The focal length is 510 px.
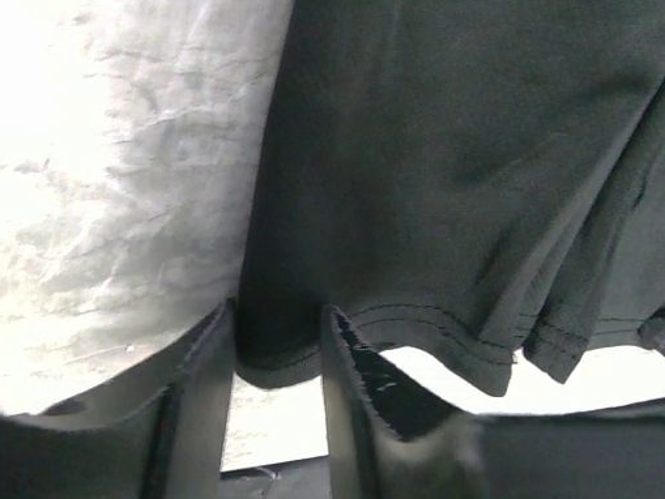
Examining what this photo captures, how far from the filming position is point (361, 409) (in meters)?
0.076

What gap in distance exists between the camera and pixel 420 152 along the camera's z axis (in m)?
0.137

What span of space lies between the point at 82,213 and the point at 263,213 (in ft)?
0.141

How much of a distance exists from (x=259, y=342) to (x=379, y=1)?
0.321 ft

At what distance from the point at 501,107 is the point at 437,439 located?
115 millimetres

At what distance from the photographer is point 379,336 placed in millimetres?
176

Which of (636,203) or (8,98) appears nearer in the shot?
(8,98)

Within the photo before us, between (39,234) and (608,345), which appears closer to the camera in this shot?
(39,234)

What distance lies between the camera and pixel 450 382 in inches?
9.04

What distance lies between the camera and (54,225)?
11.4 cm

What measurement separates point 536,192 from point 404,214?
0.043 m

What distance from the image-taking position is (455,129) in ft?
0.448

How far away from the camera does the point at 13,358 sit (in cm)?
13.3

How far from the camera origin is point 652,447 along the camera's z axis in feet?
0.108

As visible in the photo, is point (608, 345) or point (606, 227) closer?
point (606, 227)

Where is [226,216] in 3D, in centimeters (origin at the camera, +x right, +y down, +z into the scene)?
(-2.7, -0.9, 13.0)

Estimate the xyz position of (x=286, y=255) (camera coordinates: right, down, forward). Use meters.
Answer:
(-0.013, 0.002, 0.139)

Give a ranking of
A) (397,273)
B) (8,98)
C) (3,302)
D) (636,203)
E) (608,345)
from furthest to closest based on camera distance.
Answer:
(608,345), (636,203), (397,273), (3,302), (8,98)

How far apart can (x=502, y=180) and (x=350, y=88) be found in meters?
0.060

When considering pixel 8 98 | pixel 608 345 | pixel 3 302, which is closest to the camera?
pixel 8 98

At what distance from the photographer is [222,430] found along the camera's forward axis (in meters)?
0.129

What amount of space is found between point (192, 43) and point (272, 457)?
0.573ft

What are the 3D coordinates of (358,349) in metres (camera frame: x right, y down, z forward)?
(0.005, 0.021, 0.107)
